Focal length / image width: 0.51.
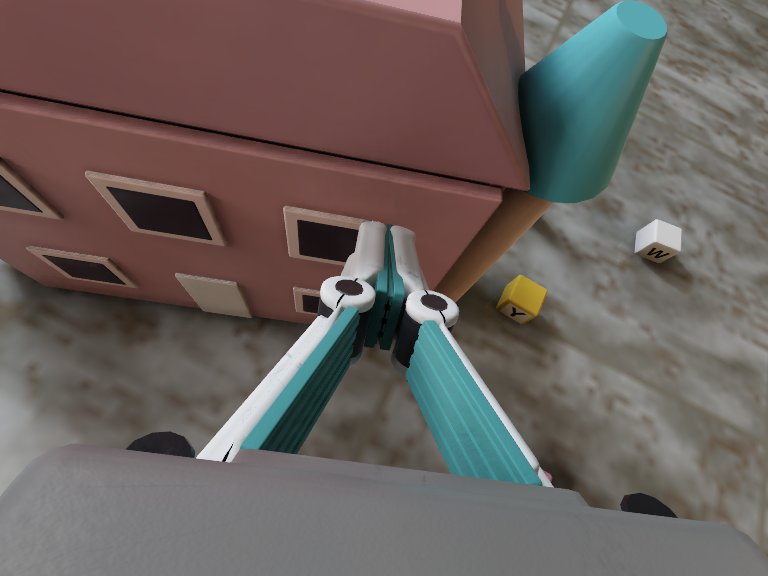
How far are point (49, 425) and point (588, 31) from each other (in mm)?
483

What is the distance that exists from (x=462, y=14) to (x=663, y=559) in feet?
0.471

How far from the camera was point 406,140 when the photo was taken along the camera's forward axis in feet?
0.560

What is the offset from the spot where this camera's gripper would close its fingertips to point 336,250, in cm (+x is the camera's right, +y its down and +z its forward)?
(-2.9, -1.3, 8.1)

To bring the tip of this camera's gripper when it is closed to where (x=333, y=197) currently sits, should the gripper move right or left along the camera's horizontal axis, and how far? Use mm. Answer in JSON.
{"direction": "left", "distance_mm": 25}

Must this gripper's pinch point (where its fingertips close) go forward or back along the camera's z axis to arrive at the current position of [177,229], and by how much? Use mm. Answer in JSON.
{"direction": "forward", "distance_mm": 77}

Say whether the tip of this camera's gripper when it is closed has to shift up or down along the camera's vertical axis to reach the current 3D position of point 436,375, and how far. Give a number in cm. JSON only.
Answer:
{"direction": "down", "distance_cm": 3.4}

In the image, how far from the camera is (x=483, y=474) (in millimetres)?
90

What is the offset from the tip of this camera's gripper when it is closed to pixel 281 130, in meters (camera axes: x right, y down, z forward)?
(-0.043, -0.057, 0.001)

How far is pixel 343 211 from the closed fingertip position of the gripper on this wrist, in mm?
58

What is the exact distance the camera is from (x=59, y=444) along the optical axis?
35.6cm

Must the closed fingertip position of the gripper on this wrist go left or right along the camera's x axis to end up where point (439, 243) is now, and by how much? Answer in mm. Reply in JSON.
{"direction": "right", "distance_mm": 33}

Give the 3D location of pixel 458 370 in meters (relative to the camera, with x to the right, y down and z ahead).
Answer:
(0.019, 0.021, 0.103)

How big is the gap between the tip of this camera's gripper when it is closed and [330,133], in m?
0.059

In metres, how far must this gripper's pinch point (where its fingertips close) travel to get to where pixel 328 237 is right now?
0.076

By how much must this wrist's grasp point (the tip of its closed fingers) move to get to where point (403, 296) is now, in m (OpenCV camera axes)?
(0.007, 0.013, -0.042)

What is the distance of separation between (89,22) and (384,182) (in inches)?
4.69

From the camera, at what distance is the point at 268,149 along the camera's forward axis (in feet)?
0.601

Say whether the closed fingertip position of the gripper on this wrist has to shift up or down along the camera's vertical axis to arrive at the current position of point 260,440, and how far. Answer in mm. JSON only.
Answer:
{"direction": "down", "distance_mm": 38}

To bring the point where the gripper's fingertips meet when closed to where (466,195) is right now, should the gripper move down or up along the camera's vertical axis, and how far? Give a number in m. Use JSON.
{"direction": "up", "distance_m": 0.034}
